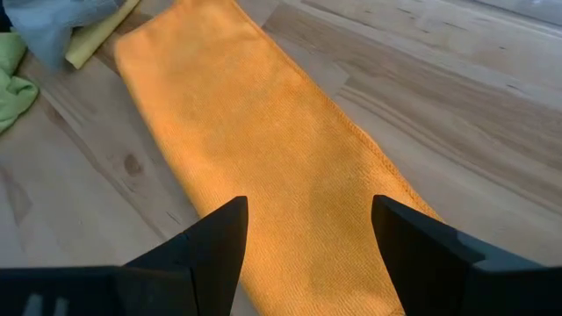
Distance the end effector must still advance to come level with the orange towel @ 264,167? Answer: Estimated 5.2in.
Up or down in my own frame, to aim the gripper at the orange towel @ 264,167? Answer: Shift down.
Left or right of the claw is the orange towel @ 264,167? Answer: The answer is left.
